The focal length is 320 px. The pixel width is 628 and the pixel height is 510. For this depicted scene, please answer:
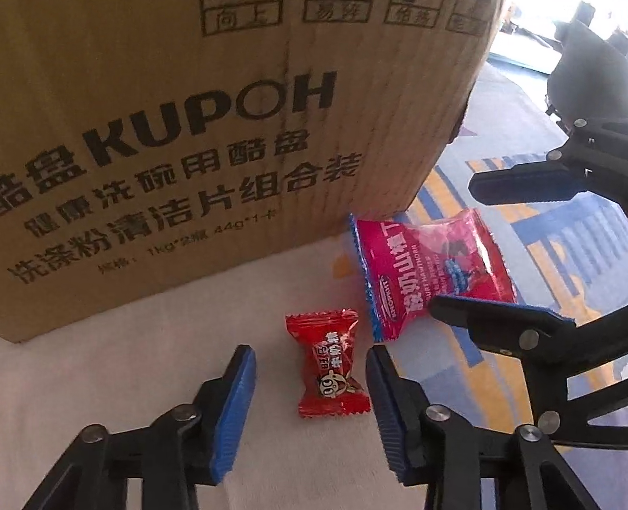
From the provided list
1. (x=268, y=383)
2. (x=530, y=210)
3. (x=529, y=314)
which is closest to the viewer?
(x=529, y=314)

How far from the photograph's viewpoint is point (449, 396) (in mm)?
123

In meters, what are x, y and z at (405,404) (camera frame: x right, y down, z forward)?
(0.026, 0.042, 0.080)

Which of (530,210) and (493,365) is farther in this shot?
(530,210)

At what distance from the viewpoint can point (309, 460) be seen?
0.107 metres

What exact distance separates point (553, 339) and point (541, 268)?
0.113 m

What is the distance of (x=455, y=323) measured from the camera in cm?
11.7

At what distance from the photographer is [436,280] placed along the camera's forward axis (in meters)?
0.125

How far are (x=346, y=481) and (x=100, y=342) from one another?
4.90 inches

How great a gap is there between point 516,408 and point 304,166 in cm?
14.6

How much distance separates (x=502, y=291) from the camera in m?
0.132

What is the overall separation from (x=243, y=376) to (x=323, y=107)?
0.278 ft

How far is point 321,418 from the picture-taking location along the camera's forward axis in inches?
4.57

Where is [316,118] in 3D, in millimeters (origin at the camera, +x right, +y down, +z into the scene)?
(1, -39, 85)

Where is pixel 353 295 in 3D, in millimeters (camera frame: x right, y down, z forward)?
(18, 18, 144)

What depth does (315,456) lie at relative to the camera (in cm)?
10.8

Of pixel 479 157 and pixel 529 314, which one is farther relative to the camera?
pixel 479 157

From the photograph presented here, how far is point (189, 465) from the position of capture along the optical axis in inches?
2.28

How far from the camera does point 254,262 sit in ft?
0.483

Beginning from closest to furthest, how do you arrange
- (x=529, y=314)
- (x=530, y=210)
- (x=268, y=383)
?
(x=529, y=314)
(x=268, y=383)
(x=530, y=210)

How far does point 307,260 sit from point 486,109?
0.769ft

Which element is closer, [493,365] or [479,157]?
[493,365]

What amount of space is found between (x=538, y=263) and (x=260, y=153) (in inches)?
6.91
